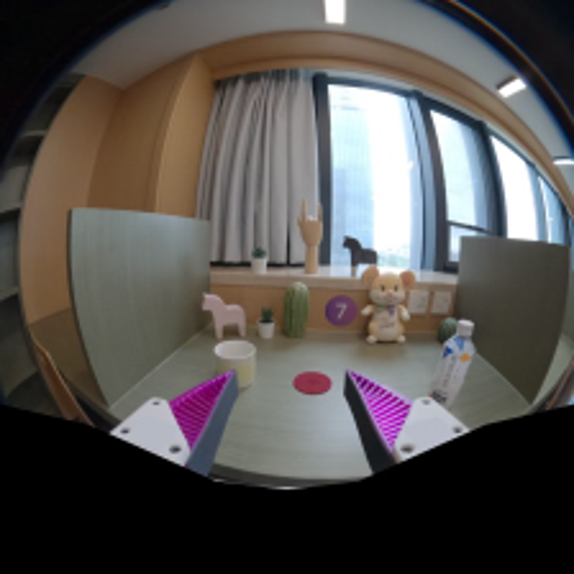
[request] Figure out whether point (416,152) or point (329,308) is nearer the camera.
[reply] point (329,308)
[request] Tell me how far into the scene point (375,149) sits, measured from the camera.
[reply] ~119.9 cm
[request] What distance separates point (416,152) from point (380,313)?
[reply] ~130.4 cm
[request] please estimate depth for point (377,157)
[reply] ~121.1 cm
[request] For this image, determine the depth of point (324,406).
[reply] ~41.0 cm
